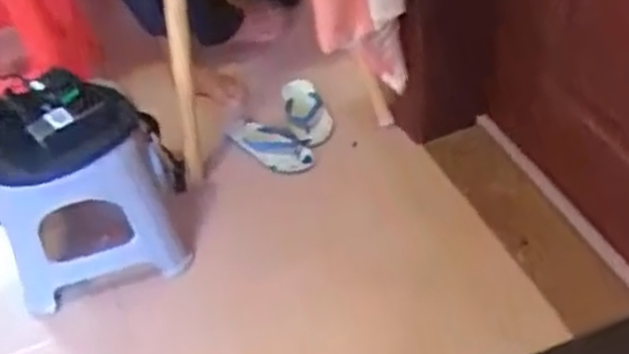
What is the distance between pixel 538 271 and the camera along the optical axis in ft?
4.633

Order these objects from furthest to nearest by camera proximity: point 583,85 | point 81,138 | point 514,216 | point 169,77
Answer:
point 169,77 → point 583,85 → point 514,216 → point 81,138

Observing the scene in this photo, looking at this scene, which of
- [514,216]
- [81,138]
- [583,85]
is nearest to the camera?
[81,138]

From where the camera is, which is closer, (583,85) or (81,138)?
(81,138)

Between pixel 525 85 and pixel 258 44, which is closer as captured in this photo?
pixel 525 85

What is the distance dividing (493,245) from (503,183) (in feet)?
0.469

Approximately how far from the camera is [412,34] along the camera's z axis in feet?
5.145

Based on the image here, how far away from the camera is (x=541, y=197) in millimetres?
1409

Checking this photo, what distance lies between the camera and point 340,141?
5.332ft

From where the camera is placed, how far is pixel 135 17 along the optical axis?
5.720ft

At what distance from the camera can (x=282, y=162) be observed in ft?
5.330

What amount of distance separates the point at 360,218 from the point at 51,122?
62.5 cm

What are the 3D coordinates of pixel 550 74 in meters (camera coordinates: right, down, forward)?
(0.534, -0.231, 1.639)

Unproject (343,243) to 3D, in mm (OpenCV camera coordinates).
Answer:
(60, 137, 1511)

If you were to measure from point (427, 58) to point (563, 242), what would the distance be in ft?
1.785

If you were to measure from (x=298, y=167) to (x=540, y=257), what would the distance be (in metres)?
0.544

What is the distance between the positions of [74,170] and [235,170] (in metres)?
0.471

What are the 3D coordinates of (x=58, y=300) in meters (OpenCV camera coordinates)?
(-0.474, 0.228, 1.380)

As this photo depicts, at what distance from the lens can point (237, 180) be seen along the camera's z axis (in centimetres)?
162.3

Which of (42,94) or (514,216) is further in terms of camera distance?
(514,216)

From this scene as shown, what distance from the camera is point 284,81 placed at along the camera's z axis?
6.522ft

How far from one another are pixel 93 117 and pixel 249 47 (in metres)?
0.727

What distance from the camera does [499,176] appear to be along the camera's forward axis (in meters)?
1.459
